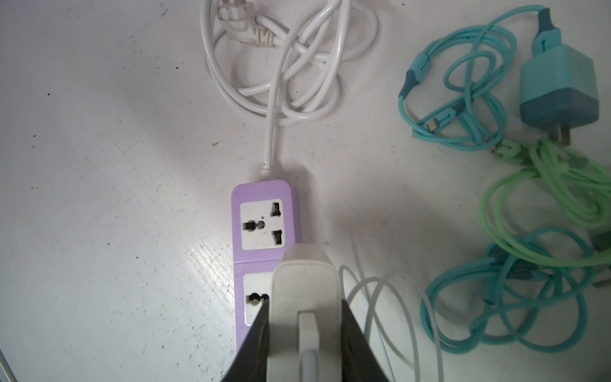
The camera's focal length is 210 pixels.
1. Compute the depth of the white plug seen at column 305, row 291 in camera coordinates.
Estimated at 0.078 m.
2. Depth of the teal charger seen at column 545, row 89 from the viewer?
Close to 0.150 m.
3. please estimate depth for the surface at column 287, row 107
Around 0.189 m.
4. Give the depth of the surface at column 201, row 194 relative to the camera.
Looks like 0.204 m.
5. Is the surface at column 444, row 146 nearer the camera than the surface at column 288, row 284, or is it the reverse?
Looks like the surface at column 288, row 284.
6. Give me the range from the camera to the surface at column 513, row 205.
0.170 m.
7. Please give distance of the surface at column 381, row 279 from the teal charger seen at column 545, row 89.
Roughly 0.173 m in a straight line.
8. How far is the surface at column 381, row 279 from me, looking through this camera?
Somewhere near 0.176 m.
